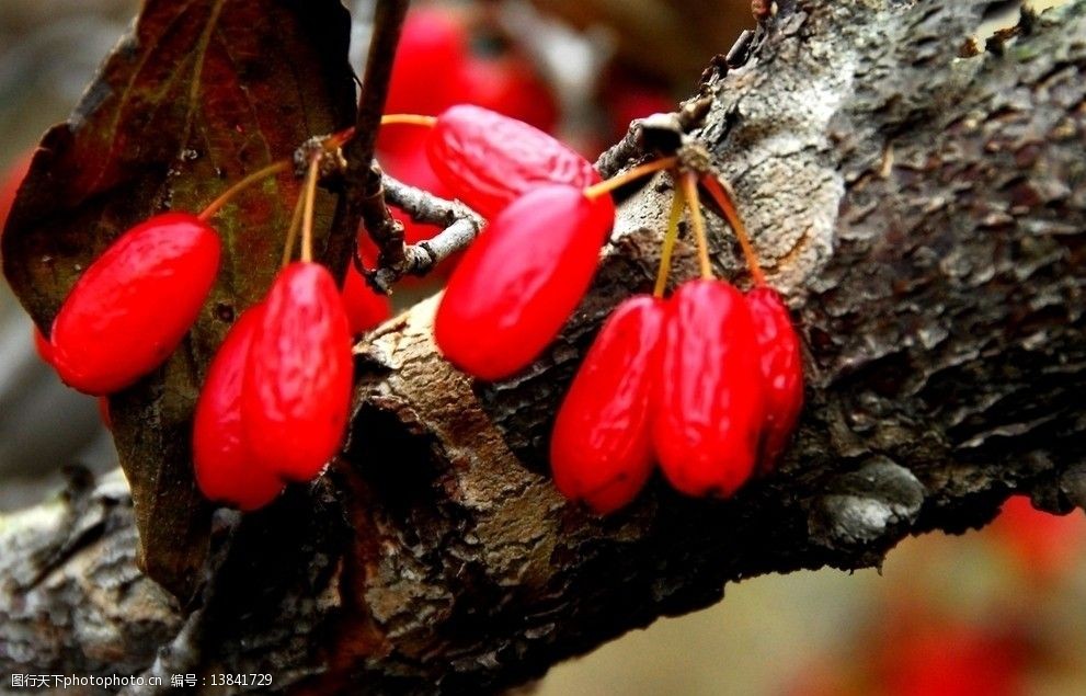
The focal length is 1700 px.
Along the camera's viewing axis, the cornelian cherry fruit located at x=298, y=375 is 12 centimetres out.
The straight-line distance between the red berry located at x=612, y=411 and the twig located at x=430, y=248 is 3 centimetres.
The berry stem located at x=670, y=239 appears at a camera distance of 12 centimetres.
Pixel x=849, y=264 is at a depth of 13 centimetres.
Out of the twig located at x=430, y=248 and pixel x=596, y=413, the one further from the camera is the twig located at x=430, y=248.
